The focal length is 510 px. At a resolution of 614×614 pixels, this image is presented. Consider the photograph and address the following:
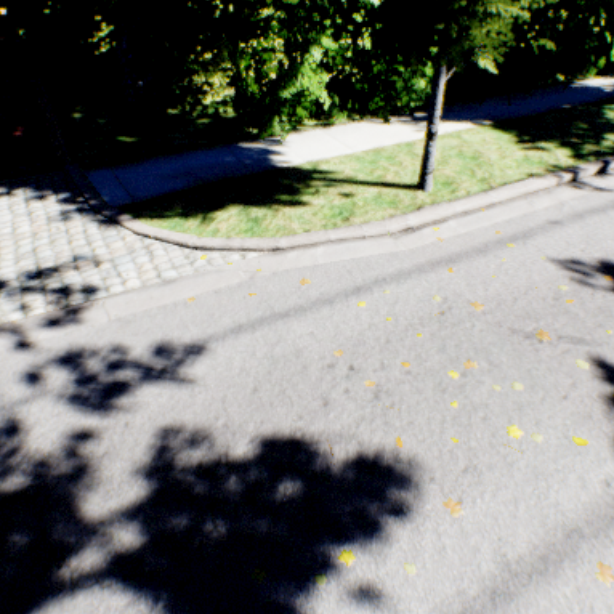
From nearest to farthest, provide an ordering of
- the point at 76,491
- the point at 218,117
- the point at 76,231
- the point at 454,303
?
1. the point at 76,491
2. the point at 454,303
3. the point at 76,231
4. the point at 218,117

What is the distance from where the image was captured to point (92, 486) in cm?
349

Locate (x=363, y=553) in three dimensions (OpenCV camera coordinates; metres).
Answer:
(0.33, 1.43, 3.16)

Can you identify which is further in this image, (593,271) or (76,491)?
(593,271)

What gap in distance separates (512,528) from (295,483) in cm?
137

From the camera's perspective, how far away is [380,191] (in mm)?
6590

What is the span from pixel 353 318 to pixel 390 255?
1.18 m

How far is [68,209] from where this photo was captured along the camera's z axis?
20.7 feet

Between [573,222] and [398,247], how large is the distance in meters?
2.33

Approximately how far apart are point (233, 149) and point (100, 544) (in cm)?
587

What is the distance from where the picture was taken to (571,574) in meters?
3.06

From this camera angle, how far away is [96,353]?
4.43 metres

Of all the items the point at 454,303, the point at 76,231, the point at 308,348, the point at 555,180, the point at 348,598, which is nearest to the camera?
the point at 348,598

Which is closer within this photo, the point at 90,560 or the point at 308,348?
the point at 90,560

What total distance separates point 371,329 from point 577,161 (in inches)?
196

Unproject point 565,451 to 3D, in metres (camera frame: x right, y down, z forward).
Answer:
(1.82, 1.00, 3.69)

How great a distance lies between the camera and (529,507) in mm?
3371

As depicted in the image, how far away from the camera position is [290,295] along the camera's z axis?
5.03m

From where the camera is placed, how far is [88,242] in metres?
5.71

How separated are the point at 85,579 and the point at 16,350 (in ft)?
7.13

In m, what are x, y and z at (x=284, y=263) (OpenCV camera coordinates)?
(-0.24, -0.49, 5.45)

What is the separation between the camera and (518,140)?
8009 millimetres

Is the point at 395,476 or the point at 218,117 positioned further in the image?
the point at 218,117
